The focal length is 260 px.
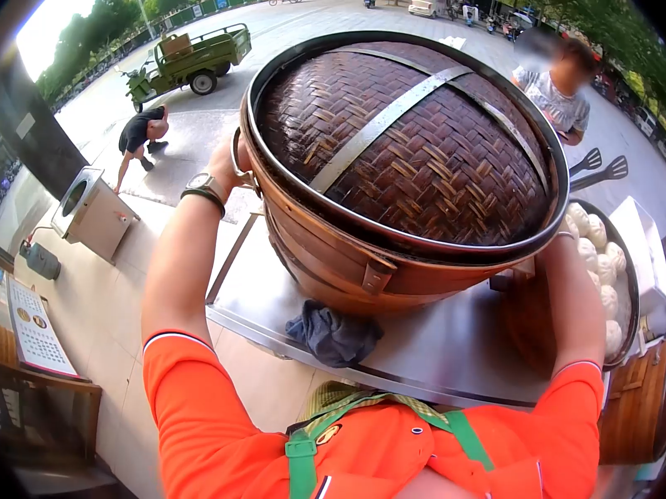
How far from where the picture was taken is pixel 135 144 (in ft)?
6.280

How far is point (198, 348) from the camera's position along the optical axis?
0.188 m

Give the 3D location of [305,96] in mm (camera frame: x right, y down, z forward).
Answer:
(-31, -163, 236)

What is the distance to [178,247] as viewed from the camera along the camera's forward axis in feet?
0.743

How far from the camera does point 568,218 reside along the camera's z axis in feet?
1.269

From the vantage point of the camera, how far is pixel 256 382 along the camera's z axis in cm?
120.6

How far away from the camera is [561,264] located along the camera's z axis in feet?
0.820

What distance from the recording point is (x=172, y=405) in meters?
0.140

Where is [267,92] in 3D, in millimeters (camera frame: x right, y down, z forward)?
(-87, -208, 284)

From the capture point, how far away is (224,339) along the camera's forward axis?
1.273 metres

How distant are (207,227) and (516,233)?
1.115 ft

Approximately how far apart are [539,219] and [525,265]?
25.8 cm

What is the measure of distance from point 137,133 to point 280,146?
273.6cm

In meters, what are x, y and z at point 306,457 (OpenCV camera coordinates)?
(-0.023, 0.171, 0.158)

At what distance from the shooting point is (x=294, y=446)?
0.560ft

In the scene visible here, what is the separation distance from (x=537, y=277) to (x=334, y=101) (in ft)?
1.552

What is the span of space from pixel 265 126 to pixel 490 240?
261 mm
